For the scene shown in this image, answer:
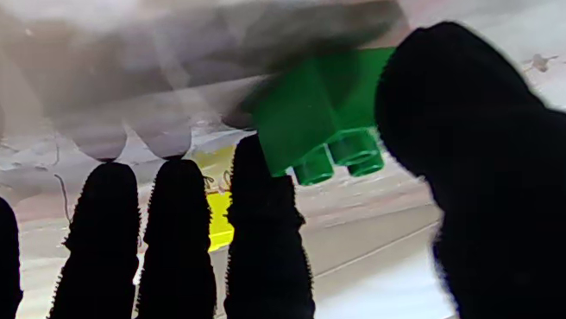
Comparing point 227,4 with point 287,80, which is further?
point 287,80

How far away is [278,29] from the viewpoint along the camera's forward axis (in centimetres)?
9.7

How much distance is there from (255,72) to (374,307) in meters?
0.50

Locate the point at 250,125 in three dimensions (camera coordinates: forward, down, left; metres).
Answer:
(0.140, -0.010, 0.010)

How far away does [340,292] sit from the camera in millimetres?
558

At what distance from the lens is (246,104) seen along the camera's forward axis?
0.13 meters

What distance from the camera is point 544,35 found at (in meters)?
0.15

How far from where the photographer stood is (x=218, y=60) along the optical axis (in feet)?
0.33

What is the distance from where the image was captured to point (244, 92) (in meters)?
0.12

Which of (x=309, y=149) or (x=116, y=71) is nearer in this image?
(x=116, y=71)

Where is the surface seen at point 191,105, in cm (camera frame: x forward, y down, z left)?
(11.9, -1.4, 2.3)

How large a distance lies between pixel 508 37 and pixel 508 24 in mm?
11

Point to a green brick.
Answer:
[319, 115]

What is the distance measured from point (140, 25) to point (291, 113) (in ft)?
0.16

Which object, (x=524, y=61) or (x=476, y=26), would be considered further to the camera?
(x=524, y=61)

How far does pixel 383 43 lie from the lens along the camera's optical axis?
120mm

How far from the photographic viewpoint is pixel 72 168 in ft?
0.44

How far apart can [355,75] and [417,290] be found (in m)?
0.52
